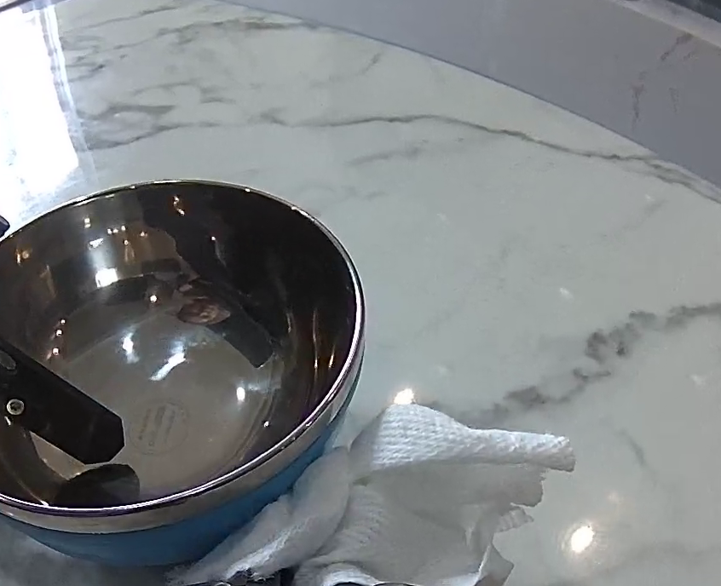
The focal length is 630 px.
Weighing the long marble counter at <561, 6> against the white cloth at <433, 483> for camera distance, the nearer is the white cloth.
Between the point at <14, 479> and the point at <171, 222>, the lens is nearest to the point at <14, 479>.
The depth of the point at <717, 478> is 217 millimeters.
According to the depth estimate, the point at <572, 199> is 355 millimeters from the camera.
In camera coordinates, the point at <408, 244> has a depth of 312 millimeters.
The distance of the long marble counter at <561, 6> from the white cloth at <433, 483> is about 1405 millimeters.
